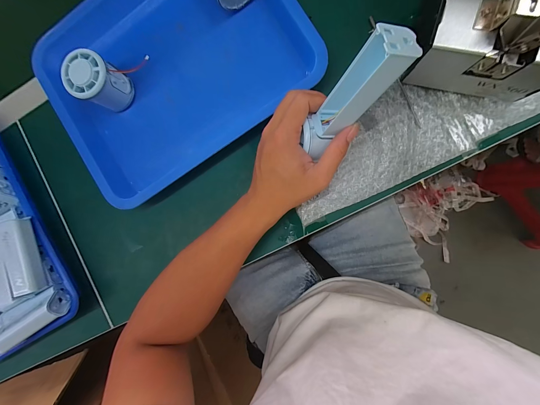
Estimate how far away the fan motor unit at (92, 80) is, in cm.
32.1
